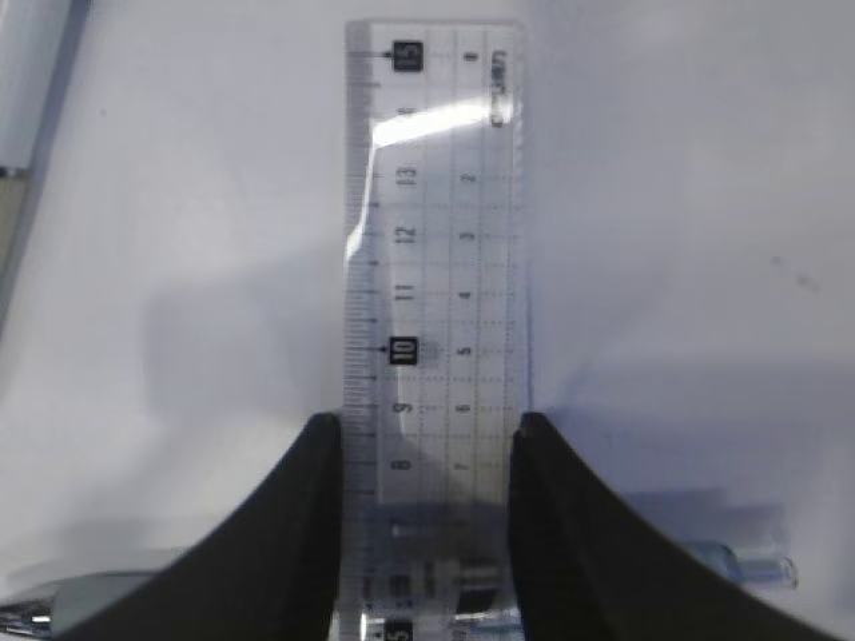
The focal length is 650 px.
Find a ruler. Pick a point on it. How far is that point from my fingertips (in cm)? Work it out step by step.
Where the fingertips would meet: at (423, 432), depth ≈ 12.1 cm
Ruler: at (434, 307), depth ≈ 11.3 cm
Ahead = object depth − fingertip depth = 11.3 − 12.1 = -0.8 cm
Right of the fingertips ≈ 0.2 cm
Down from the fingertips ≈ -2.3 cm
Straight-line distance = √(ahead² + right² + down²) = √((-0.8)² + 0.2² + (-2.3)²) = 2.4 cm
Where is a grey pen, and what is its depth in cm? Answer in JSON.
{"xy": [51, 608], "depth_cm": 12.0}
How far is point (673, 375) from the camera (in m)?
0.123
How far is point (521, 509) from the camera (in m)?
0.104
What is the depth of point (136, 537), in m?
0.126
